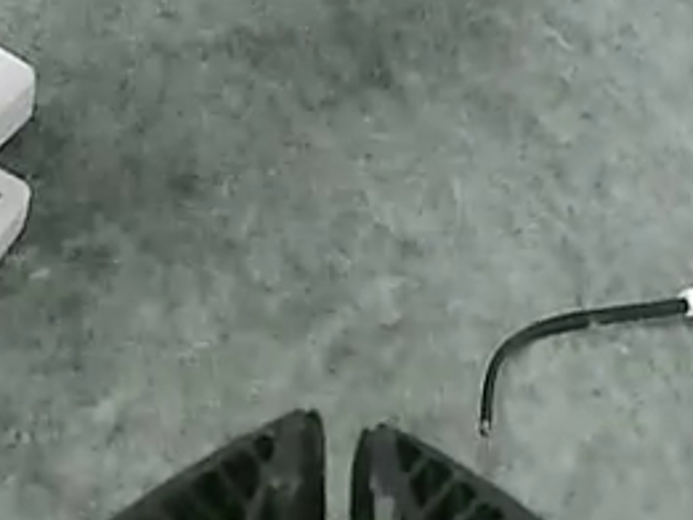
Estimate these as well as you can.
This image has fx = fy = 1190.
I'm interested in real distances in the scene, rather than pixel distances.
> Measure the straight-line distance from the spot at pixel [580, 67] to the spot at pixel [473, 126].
Straight line: 59 mm.
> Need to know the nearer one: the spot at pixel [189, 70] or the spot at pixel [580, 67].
The nearer one is the spot at pixel [189, 70].
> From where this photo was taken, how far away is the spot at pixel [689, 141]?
The spot at pixel [689, 141] sits about 442 mm away.
